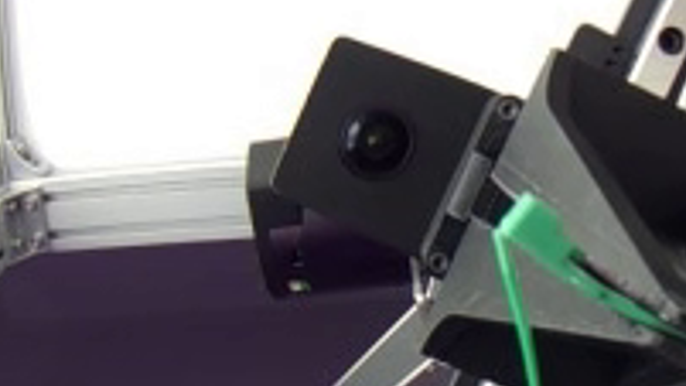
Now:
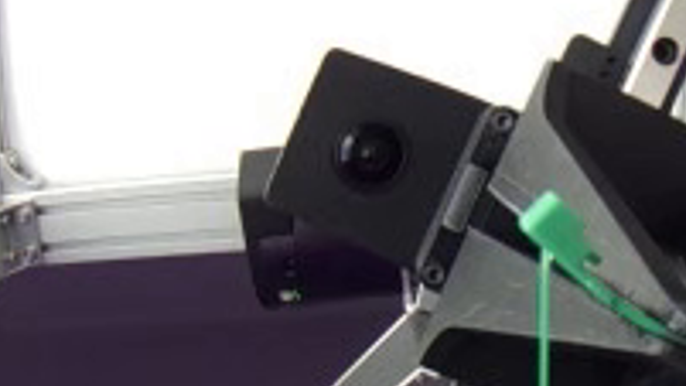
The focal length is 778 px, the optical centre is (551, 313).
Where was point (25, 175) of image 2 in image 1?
[32, 162]
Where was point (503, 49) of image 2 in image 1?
[514, 38]
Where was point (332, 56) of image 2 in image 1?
[339, 44]
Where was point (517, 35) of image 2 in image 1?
[528, 24]
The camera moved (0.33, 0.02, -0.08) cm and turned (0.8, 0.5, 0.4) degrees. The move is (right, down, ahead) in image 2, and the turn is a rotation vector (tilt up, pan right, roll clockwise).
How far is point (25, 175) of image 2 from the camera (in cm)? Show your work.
In image 1: (32, 162)
Lens distortion: too large to triangulate
Estimated depth: about 65.2 cm
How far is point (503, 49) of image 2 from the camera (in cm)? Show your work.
In image 1: (514, 38)
Lens distortion: too large to triangulate
Estimated depth: about 74.2 cm
